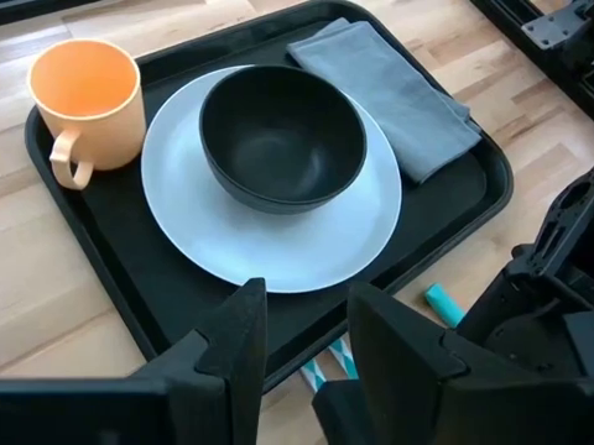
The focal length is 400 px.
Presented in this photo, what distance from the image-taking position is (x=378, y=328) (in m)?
0.083

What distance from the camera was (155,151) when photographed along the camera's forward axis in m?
0.384

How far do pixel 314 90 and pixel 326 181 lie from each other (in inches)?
3.58

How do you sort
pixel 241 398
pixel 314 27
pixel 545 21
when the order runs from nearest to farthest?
pixel 241 398 < pixel 314 27 < pixel 545 21

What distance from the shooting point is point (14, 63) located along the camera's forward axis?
1.335 feet

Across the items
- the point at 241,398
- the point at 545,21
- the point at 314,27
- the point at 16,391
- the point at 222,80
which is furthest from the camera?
the point at 545,21

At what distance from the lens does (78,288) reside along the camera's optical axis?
33.2 centimetres

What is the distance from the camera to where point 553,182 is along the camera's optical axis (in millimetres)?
523

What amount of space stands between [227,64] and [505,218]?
37.3cm

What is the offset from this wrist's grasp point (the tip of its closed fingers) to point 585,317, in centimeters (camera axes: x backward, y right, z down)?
(-8.2, 13.0, 2.4)

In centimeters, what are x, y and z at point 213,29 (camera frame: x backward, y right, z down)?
(-49.5, -10.5, -24.2)

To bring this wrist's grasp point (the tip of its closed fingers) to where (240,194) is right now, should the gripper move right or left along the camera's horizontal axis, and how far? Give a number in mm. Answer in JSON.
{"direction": "left", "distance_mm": 52}

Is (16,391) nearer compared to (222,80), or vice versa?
(16,391)

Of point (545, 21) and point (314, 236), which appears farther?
point (545, 21)

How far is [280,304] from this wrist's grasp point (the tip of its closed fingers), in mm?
264

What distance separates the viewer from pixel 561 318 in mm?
196

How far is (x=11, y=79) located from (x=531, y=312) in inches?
19.63

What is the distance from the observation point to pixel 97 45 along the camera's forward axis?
0.331m

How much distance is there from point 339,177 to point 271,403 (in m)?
0.209

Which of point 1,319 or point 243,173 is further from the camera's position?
point 243,173

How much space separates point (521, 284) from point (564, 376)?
2.52 inches

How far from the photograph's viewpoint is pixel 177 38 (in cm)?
47.4

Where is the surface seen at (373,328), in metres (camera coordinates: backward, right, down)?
(-0.085, 0.016, 0.022)

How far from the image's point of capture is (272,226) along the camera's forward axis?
0.392 m

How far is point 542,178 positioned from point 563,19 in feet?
0.890

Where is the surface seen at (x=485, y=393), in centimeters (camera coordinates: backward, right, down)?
(-5.0, 2.3, 2.1)

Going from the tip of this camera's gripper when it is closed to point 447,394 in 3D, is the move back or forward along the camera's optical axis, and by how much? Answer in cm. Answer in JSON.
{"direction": "back", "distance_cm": 5.1}
